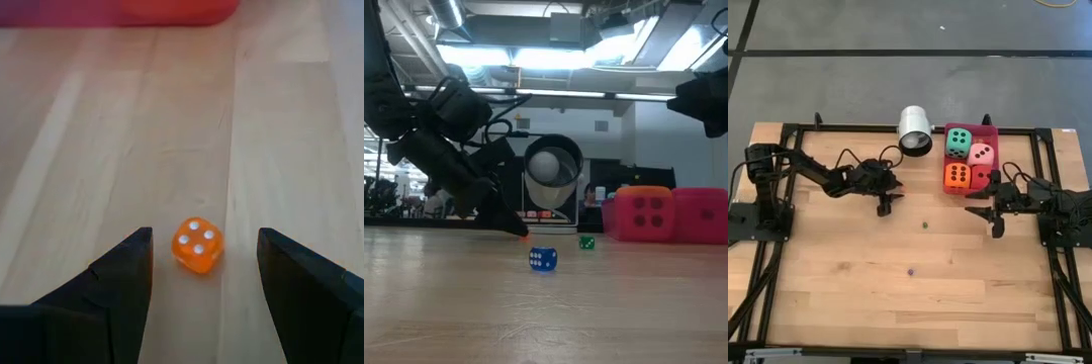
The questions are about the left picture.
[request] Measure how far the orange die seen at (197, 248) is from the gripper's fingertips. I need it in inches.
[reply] ~0.3in
